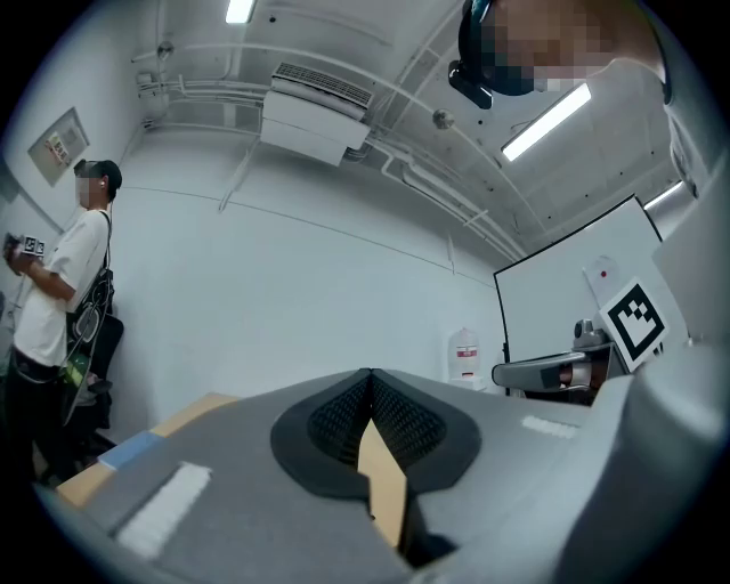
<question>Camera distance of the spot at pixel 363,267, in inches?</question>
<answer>It's roughly 55.3 in from the lens.</answer>
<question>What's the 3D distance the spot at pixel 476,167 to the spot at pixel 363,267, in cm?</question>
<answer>roughly 239.3 cm</answer>
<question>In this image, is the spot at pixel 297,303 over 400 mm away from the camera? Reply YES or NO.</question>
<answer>YES</answer>
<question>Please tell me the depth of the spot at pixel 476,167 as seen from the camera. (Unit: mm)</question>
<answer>1967 mm, roughly.</answer>
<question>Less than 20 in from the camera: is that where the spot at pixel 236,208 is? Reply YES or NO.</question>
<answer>NO</answer>
